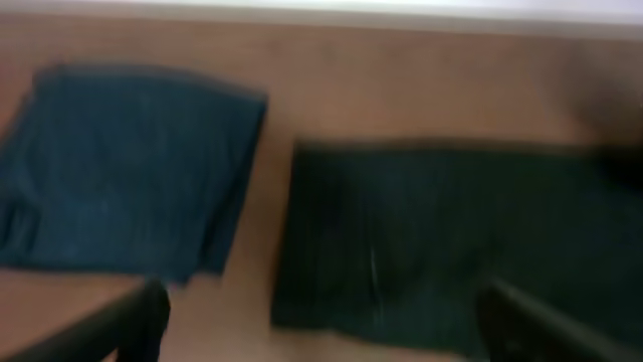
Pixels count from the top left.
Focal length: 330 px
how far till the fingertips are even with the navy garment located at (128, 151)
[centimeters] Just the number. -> 26.5
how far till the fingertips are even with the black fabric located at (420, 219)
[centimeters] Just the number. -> 26.5
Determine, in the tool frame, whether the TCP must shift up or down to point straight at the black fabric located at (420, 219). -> down
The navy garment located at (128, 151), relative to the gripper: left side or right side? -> left
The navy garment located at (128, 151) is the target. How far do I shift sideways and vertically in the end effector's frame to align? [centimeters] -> left by 21.7, down by 5.5
